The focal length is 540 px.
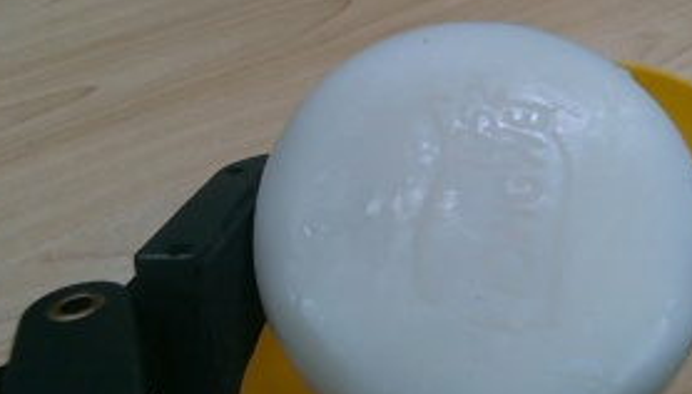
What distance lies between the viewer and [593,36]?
195 mm

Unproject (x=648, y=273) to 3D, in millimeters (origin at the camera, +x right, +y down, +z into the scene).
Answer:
(39, 10, 66)

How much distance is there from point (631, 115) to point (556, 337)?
3.3cm

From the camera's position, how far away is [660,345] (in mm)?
64

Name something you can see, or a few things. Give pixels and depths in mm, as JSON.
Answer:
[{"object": "white soap bar", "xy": [484, 235], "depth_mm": 69}]

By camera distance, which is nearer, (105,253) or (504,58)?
(504,58)

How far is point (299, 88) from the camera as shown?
19.6 cm

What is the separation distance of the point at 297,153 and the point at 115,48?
0.161 metres

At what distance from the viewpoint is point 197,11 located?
21.3cm

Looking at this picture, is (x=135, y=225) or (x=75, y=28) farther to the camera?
(x=75, y=28)

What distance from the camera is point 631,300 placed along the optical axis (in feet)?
0.213

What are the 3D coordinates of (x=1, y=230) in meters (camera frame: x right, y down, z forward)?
(-0.107, 0.010, 0.184)

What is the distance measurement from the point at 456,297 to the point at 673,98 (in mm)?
94

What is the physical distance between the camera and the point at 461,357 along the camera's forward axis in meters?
0.066

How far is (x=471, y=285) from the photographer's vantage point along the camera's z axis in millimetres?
68

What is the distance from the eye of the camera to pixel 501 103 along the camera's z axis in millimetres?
73

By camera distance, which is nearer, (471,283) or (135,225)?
(471,283)
